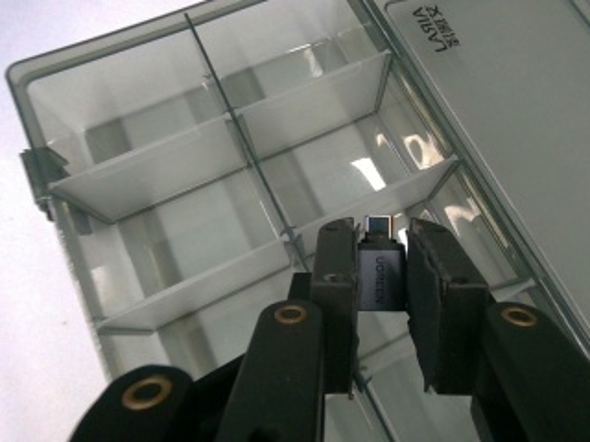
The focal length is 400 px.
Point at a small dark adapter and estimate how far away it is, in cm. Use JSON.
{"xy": [380, 251], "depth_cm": 9.2}
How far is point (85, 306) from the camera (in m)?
0.118
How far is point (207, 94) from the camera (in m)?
0.182
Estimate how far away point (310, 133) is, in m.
0.174
